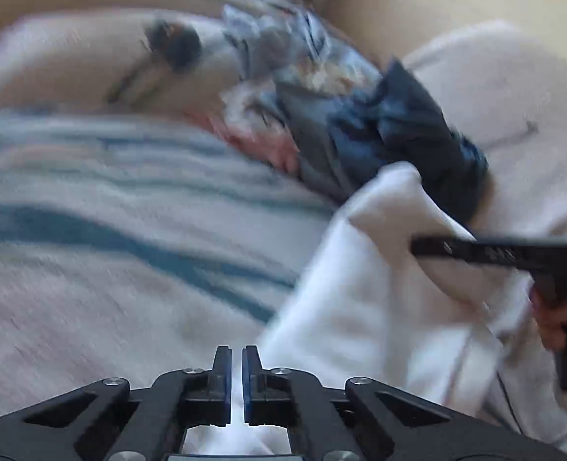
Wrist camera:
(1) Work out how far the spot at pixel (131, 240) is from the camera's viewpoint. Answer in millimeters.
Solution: 278 millimeters
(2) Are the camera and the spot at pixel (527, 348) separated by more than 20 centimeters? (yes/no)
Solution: Yes
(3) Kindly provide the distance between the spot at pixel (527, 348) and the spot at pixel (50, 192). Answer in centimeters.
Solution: 55.2 centimeters
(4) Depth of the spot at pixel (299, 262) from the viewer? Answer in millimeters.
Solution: 377 millimeters
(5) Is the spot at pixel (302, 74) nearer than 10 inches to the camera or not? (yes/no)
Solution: No
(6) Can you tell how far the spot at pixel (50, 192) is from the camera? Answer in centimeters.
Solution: 26.2 centimeters
